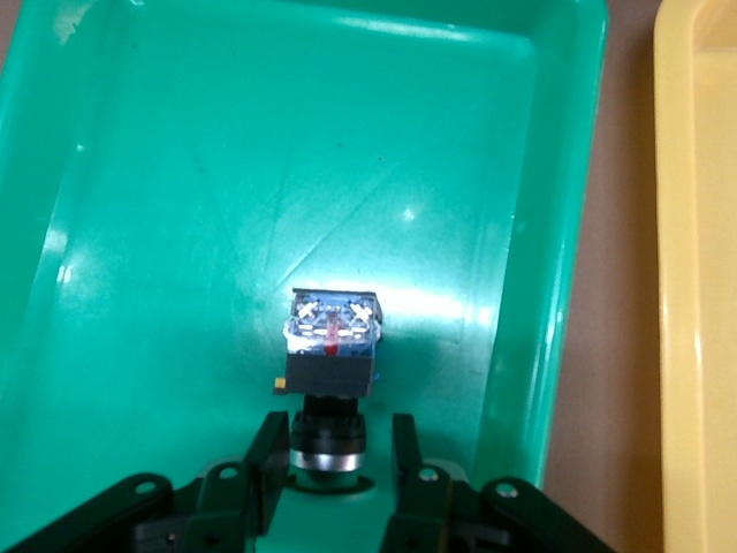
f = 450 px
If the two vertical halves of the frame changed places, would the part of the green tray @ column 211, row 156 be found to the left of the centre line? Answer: No
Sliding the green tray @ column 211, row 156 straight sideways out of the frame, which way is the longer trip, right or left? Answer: Right
